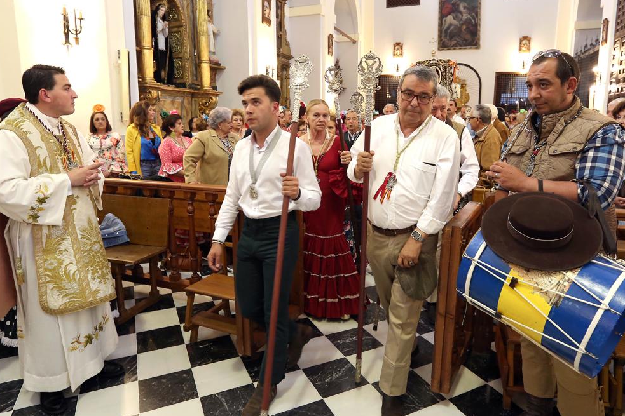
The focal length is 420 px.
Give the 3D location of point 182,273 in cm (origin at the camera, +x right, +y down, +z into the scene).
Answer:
(-131, 66, 438)

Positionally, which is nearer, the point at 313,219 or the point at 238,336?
the point at 238,336

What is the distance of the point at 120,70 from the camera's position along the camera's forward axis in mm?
6012

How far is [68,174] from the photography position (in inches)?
91.7

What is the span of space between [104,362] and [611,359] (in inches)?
117

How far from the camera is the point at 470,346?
2962 mm

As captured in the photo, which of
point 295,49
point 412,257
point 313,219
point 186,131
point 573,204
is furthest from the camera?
point 295,49

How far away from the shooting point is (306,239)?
3457 millimetres

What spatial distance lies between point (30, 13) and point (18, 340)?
4.04 metres

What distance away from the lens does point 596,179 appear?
162cm

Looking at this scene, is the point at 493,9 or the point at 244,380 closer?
the point at 244,380

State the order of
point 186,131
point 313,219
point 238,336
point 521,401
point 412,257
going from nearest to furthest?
point 412,257
point 521,401
point 238,336
point 313,219
point 186,131

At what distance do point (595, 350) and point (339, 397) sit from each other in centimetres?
147

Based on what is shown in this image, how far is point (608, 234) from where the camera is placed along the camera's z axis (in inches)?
62.3

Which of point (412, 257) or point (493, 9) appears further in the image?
point (493, 9)

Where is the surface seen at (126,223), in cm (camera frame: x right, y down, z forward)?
(-155, 12, 364)

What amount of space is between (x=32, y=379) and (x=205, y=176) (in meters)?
2.33

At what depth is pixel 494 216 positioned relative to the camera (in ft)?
5.59

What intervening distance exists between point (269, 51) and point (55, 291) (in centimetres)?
855

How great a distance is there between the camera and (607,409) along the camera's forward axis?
219 centimetres

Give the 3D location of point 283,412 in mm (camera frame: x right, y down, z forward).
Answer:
(-154, 1125, 2390)

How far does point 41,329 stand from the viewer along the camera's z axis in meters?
2.41

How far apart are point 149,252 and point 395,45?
14719mm
